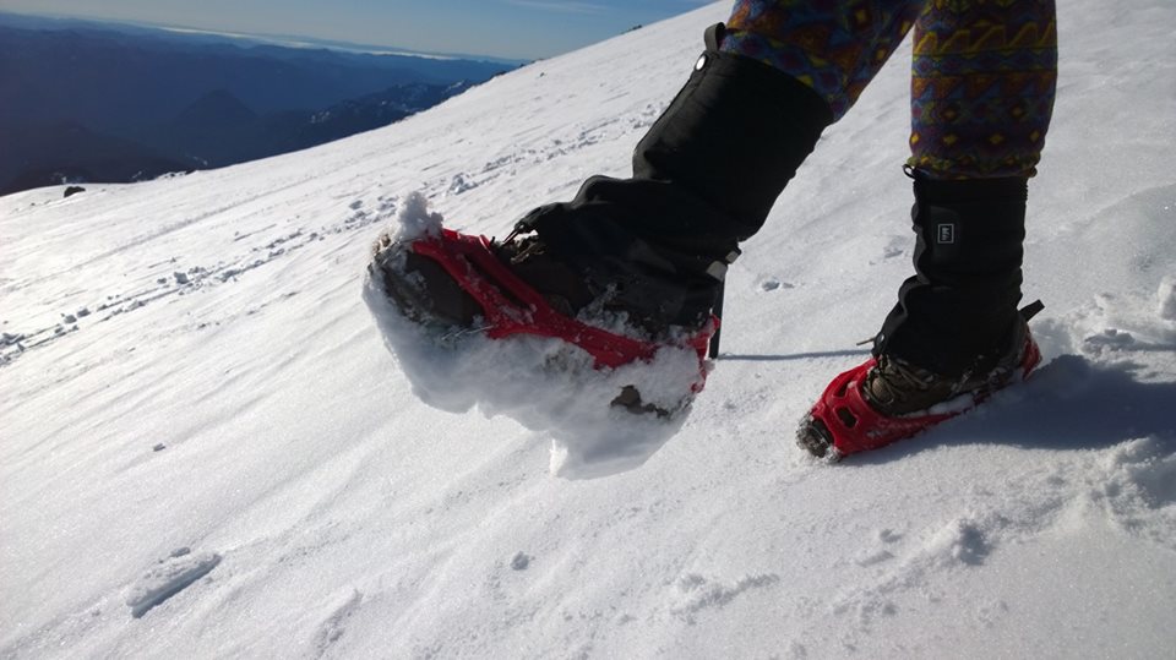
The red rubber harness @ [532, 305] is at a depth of 63.4 centimeters.
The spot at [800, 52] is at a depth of 56.8 centimeters.
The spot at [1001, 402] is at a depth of 83.4 centimeters.
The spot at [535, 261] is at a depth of 62.8 centimeters.
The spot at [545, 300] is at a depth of 63.9 centimeters.
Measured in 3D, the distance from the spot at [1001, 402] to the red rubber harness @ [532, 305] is 51.7 centimeters.
